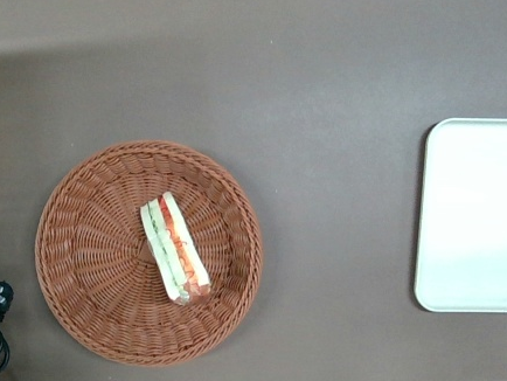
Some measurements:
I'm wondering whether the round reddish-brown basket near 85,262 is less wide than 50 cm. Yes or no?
yes
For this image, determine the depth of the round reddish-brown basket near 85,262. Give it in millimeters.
623 mm
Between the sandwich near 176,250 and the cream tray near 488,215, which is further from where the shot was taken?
the cream tray
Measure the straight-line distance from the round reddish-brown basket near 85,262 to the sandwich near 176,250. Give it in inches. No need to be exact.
6 in
